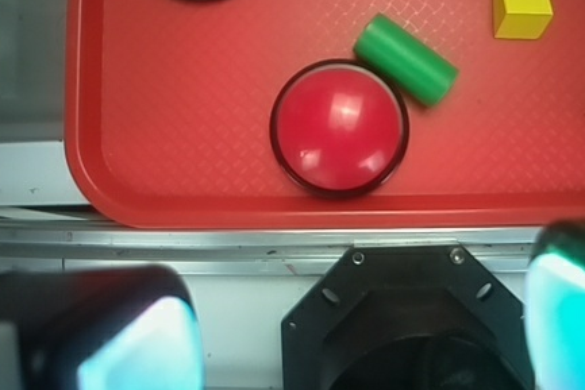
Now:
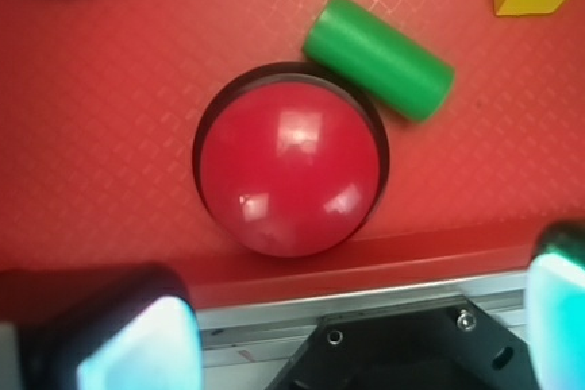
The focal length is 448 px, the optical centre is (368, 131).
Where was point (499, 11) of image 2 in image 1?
[496, 35]
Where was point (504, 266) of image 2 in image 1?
[491, 223]
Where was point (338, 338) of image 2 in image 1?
[360, 259]
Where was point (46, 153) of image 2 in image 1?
[168, 110]
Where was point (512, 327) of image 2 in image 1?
[496, 275]
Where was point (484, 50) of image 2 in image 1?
[484, 62]
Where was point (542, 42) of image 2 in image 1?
[529, 59]
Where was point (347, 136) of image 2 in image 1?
[379, 108]
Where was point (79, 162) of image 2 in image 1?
[190, 118]
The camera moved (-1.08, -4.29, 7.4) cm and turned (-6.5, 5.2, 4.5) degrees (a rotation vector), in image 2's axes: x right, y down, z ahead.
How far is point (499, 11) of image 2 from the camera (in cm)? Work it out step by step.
In image 1: (496, 35)
Lens distortion: small
Corrected for the turn = (496, 35) rotated by (6.5, -5.2, -4.5) degrees = (446, -25)
Disparity in x = 446 - 499 = -53 px
Pixels from centre = 446 - 368 = 78 px
Depth = (focal length * move right - pixels from centre * move ahead) / disparity = (448 * (-1.08) - 78 * 7.4) / (-53) = (-483.84 - 577.2) / (-53) = -1061.04 / (-53) = 20.0 cm
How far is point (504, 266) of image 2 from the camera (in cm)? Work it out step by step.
In image 1: (491, 223)
Lens distortion: small
Corrected for the turn = (491, 223) rotated by (6.5, -5.2, -4.5) degrees = (451, 162)
Disparity in y = 162 - 266 = -104 px
Pixels from centre = 162 - 131 = 31 px
Depth = (focal length * move down - pixels from centre * move ahead) / disparity = (448 * (-4.29) - 31 * 7.4) / (-104) = (-1921.92 - 229.4) / (-104) = -2151.32 / (-104) = 20.7 cm
